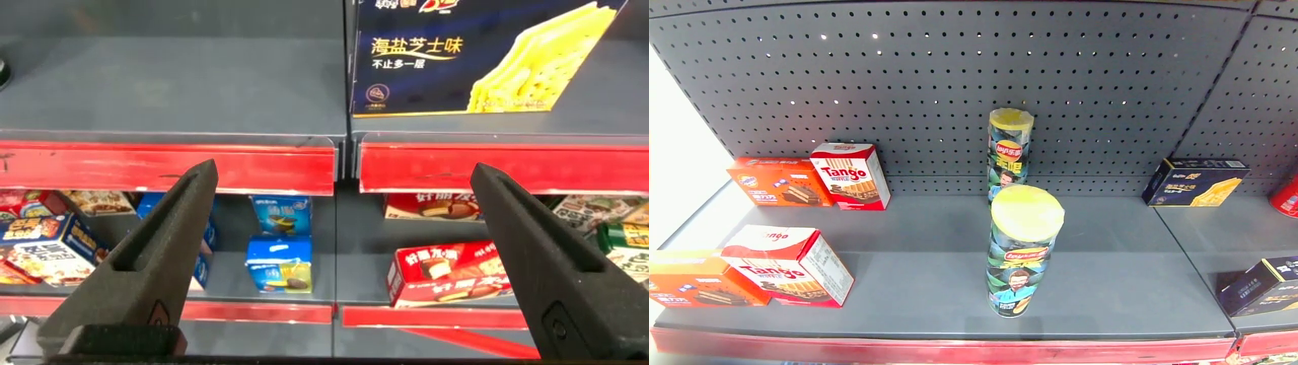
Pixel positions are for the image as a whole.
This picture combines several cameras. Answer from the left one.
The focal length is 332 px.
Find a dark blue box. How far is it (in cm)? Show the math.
Location: (477, 56)
Edge pixels: (356, 58), (585, 58)
Apparent size = 585 - 356 = 229 px
Physical size: about 15.8 cm
Distance from the camera = focal length * physical size / apparent size = 332 * 15.8 / 229 = 22.9 cm
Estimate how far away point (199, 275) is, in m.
0.58
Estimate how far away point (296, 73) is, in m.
0.32
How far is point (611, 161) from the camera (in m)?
0.26
